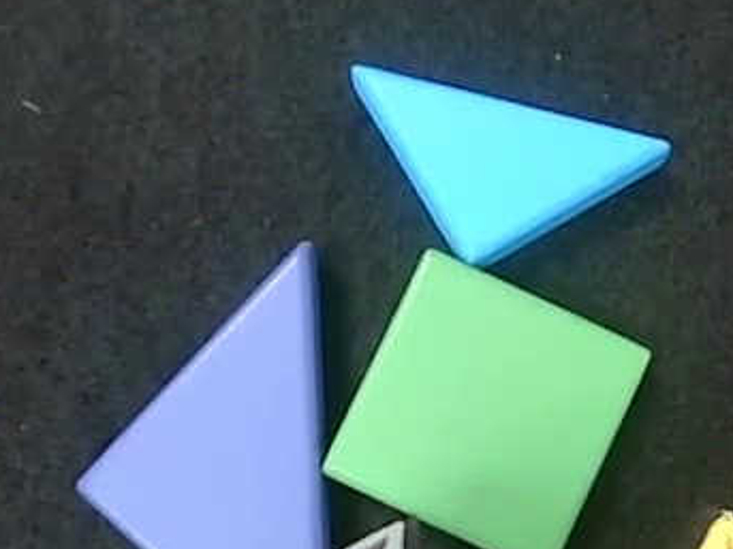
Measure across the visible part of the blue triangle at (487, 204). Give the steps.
True size ≈ 2.3 cm
Opposite edges: (473, 263), (512, 103)
Size in the image = √((512 - 473)² + (263 - 103)²) = 165 px
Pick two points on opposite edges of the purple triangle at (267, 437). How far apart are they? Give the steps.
True size ≈ 2.6 cm
Opposite edges: (186, 361), (323, 490)
Size in the image = √((323 - 186)² + (490 - 361)²) = 188 px
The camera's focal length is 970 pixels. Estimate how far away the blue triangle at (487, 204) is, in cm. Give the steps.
Depth = focal length × true size / size in the image = 970 × 2.3 / 165 = 13.5 cm
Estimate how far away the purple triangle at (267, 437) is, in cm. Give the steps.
Depth = focal length × true size / size in the image = 970 × 2.6 / 188 = 13.4 cm
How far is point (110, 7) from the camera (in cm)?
14.8
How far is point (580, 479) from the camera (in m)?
0.13
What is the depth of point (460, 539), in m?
0.14
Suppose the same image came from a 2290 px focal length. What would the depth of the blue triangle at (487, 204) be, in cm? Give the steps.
Depth = focal length × true size / size in the image = 2290 × 2.3 / 165 = 31.9 cm
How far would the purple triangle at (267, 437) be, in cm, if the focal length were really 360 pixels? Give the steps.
Depth = focal length × true size / size in the image = 360 × 2.6 / 188 = 5.0 cm
